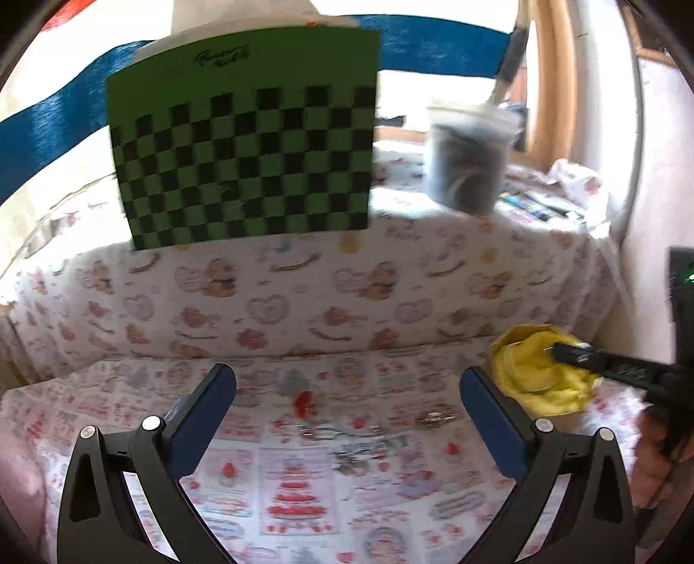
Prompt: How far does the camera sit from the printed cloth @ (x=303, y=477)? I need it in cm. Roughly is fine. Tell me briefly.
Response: From the viewpoint of this photo, the printed cloth @ (x=303, y=477) is 16 cm away.

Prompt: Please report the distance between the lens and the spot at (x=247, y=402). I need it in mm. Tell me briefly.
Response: From where the picture was taken, the spot at (x=247, y=402) is about 209 mm away.

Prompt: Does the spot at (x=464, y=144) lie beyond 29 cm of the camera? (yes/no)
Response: no

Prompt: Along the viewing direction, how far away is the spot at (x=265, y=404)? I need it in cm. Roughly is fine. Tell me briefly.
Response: From where the picture was taken, the spot at (x=265, y=404) is about 21 cm away.

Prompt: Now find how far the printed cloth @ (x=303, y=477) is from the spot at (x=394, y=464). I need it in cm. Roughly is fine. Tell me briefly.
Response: The 3D distance between the spot at (x=394, y=464) and the printed cloth @ (x=303, y=477) comes to 7 cm.

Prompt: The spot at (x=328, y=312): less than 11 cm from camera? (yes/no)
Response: no

